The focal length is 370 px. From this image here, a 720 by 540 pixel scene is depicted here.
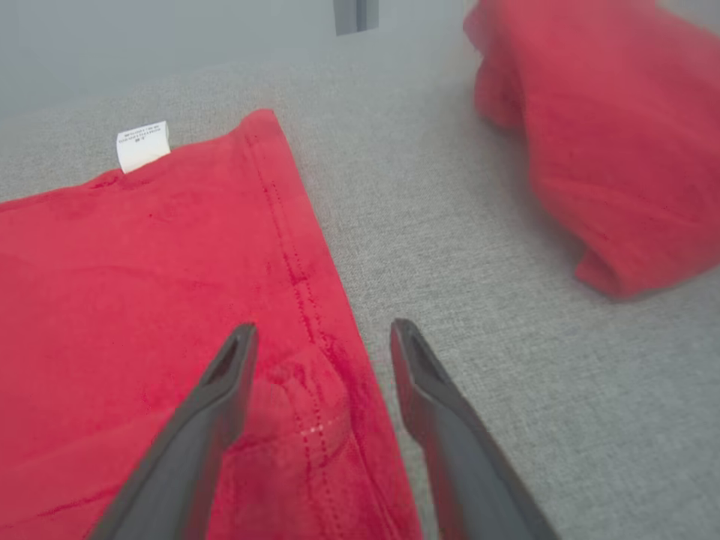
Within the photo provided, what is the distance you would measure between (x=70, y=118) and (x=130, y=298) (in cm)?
19.1

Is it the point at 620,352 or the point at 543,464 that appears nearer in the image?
the point at 543,464

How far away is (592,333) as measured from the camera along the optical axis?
5.30 inches

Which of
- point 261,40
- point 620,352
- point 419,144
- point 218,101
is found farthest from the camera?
point 261,40

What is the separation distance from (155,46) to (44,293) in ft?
1.659

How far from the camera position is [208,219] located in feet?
0.526

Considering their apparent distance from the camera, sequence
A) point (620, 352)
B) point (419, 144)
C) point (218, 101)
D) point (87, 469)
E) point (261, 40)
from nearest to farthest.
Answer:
point (87, 469) < point (620, 352) < point (419, 144) < point (218, 101) < point (261, 40)

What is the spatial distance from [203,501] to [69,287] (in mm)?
126

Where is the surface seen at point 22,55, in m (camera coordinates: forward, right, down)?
(0.456, -0.456, -0.294)

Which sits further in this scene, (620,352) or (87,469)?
(620,352)

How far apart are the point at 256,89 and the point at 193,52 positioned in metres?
0.381

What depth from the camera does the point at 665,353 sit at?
13.1 centimetres

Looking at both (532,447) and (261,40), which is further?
(261,40)

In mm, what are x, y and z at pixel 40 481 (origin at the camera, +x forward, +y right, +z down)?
(95, -97, 64)

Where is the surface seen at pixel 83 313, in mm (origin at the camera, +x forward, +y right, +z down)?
(134, -110, 17)

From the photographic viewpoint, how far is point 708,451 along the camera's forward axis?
0.114 meters

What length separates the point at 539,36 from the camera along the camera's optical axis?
0.146 meters

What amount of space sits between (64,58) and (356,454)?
0.651 metres

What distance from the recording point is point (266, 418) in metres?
0.103

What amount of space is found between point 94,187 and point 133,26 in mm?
446

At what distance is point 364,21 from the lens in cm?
55.4

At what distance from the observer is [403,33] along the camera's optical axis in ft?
0.893

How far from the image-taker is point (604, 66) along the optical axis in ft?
0.458
